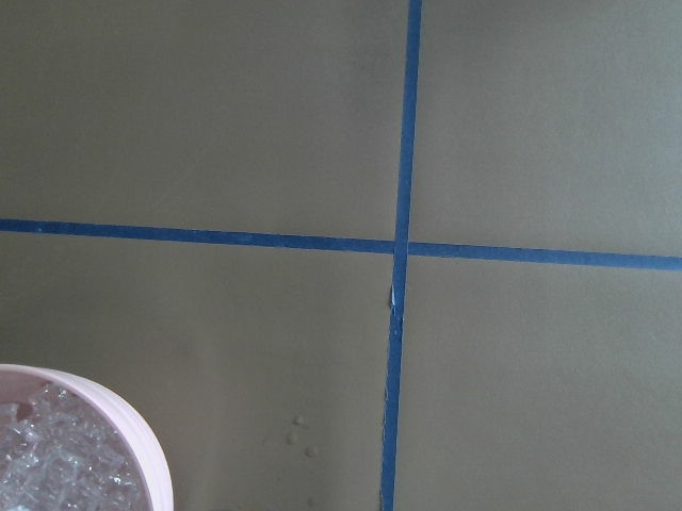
Are the camera and point 217,179 separated by more than 23 centimeters? Answer: Yes
How far away does point 45,21 sit from the point where this was shot? Answer: 41.4 centimeters
Let me know whether point 110,89 is farther from the camera than 30 centimeters. Answer: Yes
distance from camera to point 523,68? Answer: 38.5 centimeters
What's the distance to point 17,150 from the camera position? Answer: 40.5 centimeters
Please give distance of point 649,61 from point 45,21. Answer: 49.2 centimeters
